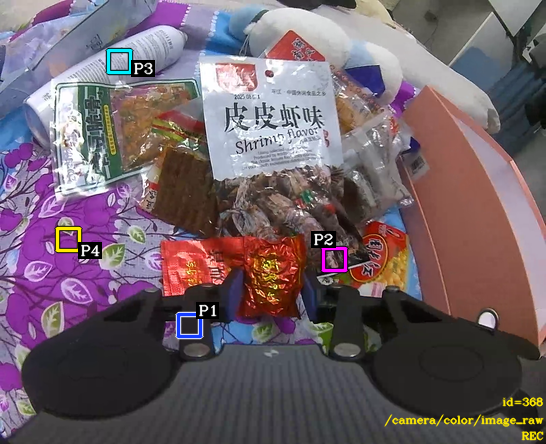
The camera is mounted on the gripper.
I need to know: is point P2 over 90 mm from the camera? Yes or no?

yes

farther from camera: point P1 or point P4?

point P4

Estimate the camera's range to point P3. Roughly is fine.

~181 mm

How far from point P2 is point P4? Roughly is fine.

~201 mm

